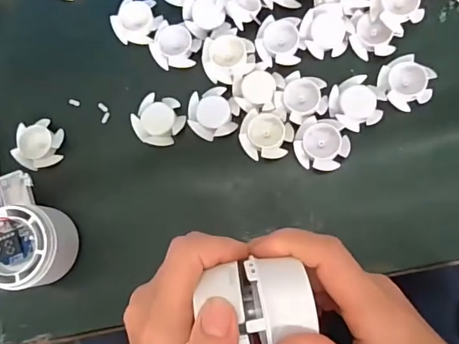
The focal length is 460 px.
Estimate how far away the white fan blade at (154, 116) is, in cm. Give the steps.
Opposite edges: (130, 118), (186, 118)
Real size ≈ 4.5 cm
Apparent size = 186 - 130 = 56 px
Distance from the camera = focal length × real size / apparent size = 460 × 4.5 / 56 = 37.0 cm
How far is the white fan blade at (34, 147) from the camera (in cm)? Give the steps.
Opposite edges: (11, 155), (63, 155)
Real size ≈ 4.2 cm
Apparent size = 63 - 11 = 52 px
Distance from the camera = focal length × real size / apparent size = 460 × 4.2 / 52 = 37.2 cm
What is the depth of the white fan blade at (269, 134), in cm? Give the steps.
Opposite edges: (238, 134), (294, 134)
Real size ≈ 4.3 cm
Apparent size = 294 - 238 = 56 px
Distance from the camera = focal length × real size / apparent size = 460 × 4.3 / 56 = 35.3 cm
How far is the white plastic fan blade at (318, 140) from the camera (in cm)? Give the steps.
Opposite edges: (293, 144), (350, 144)
Real size ≈ 4.4 cm
Apparent size = 350 - 293 = 57 px
Distance from the camera = focal length × real size / apparent size = 460 × 4.4 / 57 = 35.5 cm
